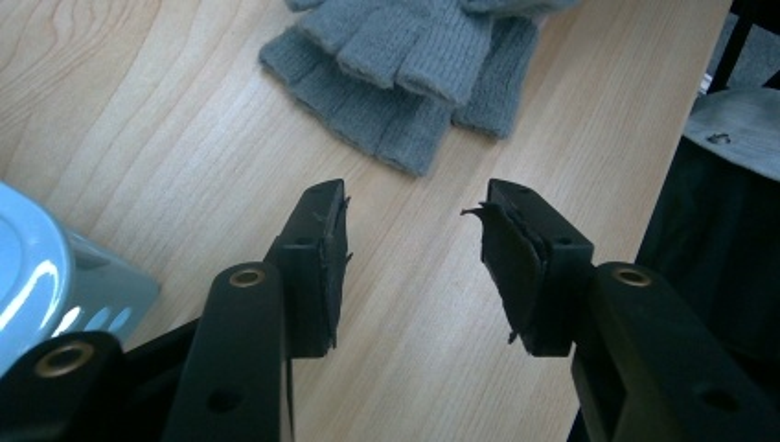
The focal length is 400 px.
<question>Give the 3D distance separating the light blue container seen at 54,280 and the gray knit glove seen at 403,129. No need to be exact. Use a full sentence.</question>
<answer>The distance separating the light blue container seen at 54,280 and the gray knit glove seen at 403,129 is roughly 5 inches.</answer>
